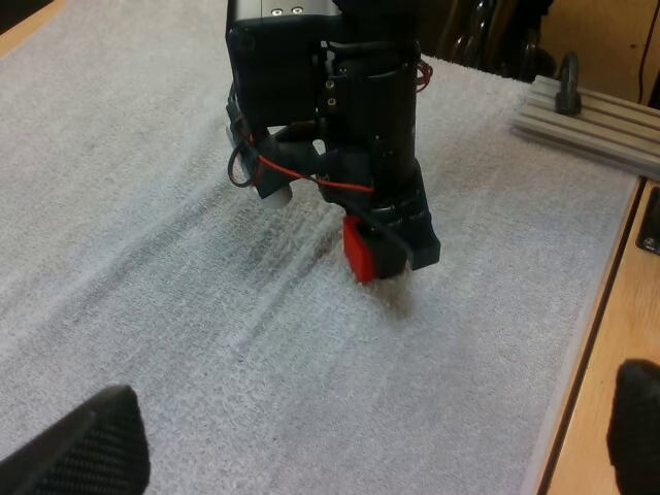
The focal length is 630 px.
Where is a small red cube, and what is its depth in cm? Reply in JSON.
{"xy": [366, 253], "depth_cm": 46.6}
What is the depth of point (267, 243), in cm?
54.5
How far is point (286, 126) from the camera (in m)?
0.405
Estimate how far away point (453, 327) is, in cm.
48.2
